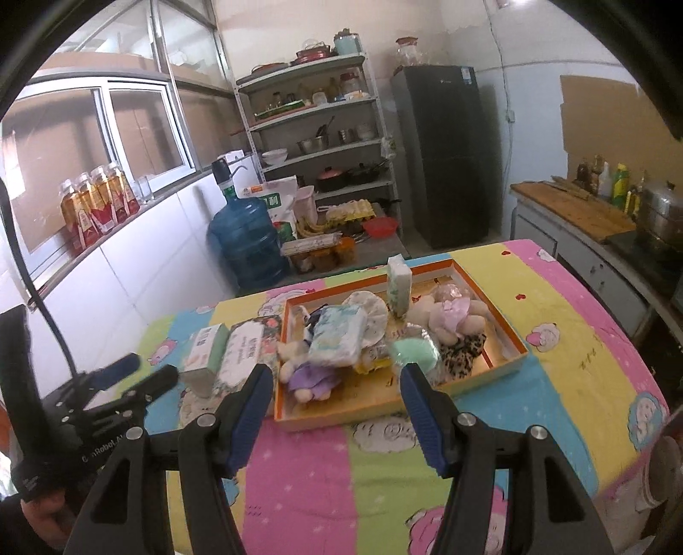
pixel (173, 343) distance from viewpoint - 48.2cm.
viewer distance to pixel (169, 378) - 16.4cm.
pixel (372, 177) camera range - 194.4cm.
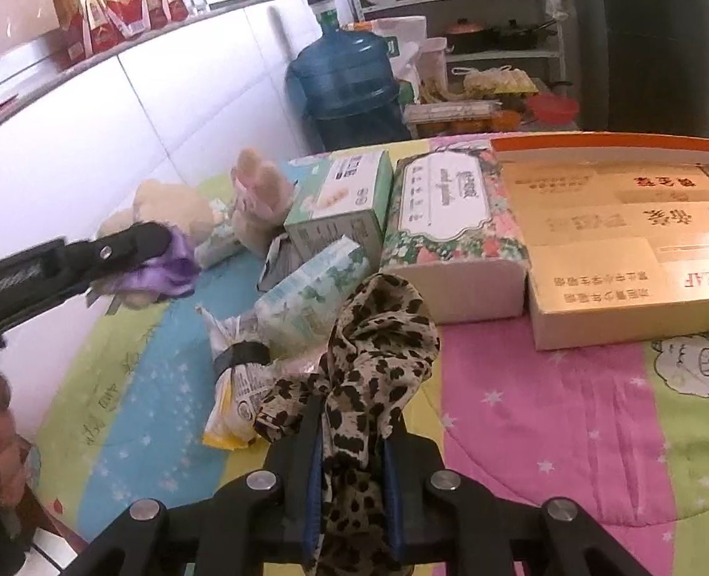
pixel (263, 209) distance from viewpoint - 29.1cm.
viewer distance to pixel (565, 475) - 15.4cm.
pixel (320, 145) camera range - 110.6cm.
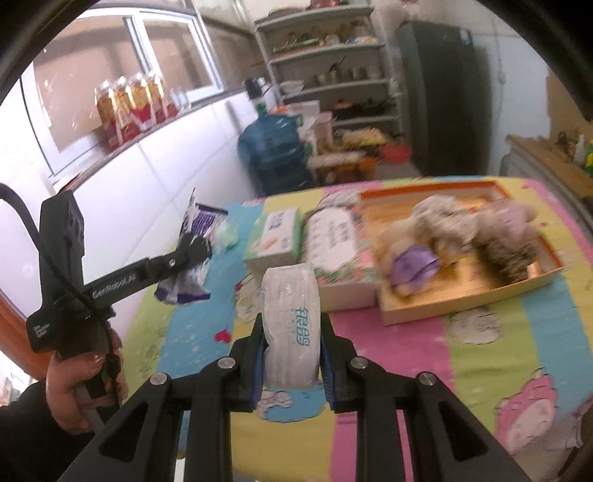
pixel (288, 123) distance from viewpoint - 87.2cm.
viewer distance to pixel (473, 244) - 25.2cm.
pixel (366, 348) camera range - 22.1cm.
